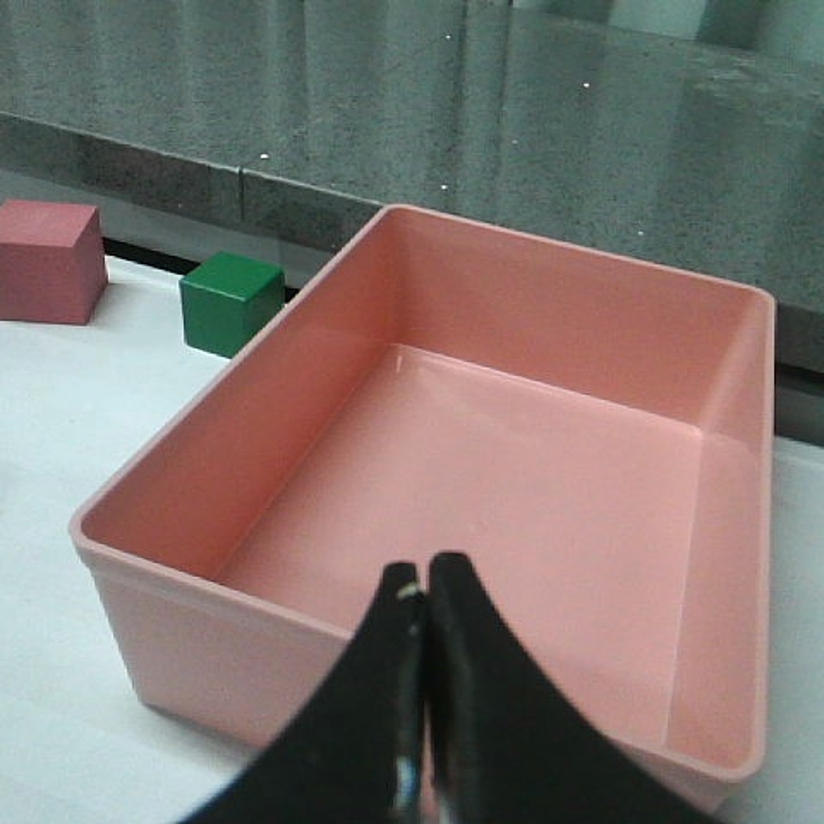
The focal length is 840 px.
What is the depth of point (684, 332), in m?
0.511
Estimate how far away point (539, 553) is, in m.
0.441
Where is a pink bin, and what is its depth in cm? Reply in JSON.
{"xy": [443, 466], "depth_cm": 48.8}
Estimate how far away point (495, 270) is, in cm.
52.9
